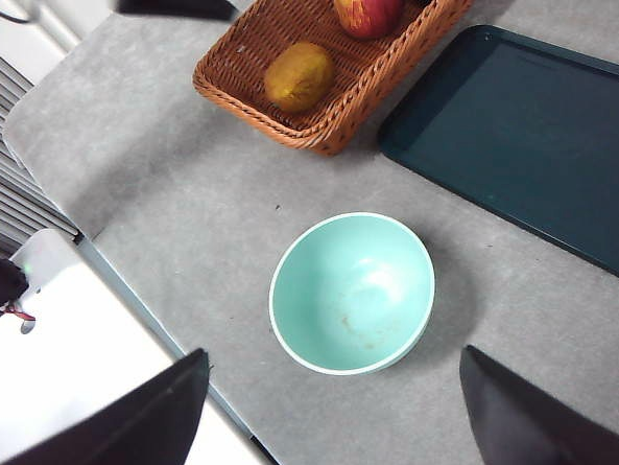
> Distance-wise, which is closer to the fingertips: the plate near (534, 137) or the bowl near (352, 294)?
The answer is the bowl.
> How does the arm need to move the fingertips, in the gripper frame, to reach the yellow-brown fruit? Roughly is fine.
The yellow-brown fruit is 3 centimeters to the left, 6 centimeters up and 37 centimeters forward.
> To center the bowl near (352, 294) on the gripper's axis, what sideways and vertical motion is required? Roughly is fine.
To line the gripper up with the bowl near (352, 294) in its own frame, it should move 1 centimeter to the right and 10 centimeters down.
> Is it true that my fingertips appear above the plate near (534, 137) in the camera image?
No.
